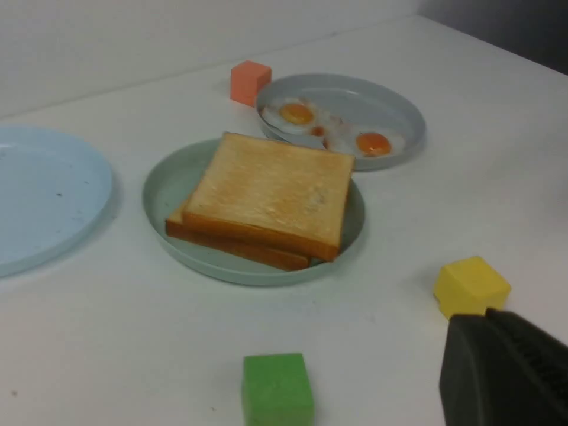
Q1. What is the depth value of the point at (2, 381)?
A1. 30.7 centimetres

Q2. What distance separates the point at (103, 351) from the point at (347, 58)?
A2. 54.7 centimetres

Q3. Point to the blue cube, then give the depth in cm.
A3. Can't see any blue cube

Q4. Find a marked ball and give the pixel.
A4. No marked ball in this image

Q5. In this picture, how far from the camera is the yellow cube?
A5. 36.3 centimetres

